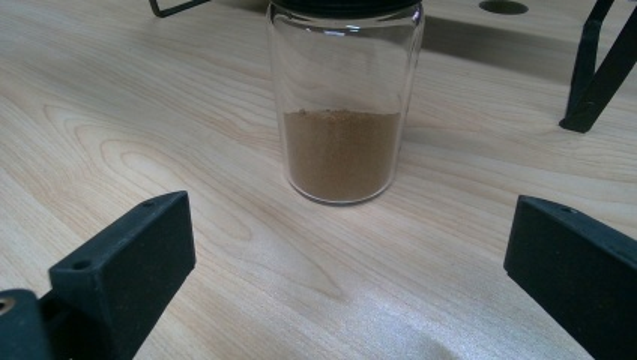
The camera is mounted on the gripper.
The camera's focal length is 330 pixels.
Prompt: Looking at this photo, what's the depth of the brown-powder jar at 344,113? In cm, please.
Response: 10.1 cm.

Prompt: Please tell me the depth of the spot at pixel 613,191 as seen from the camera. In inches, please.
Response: 5.1 in.

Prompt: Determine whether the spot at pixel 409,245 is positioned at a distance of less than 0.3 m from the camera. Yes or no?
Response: Yes.

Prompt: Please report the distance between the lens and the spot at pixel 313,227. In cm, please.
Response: 12.3 cm.

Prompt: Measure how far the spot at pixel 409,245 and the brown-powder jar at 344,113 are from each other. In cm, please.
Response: 5.2 cm.

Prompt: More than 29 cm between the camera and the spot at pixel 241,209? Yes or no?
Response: No.

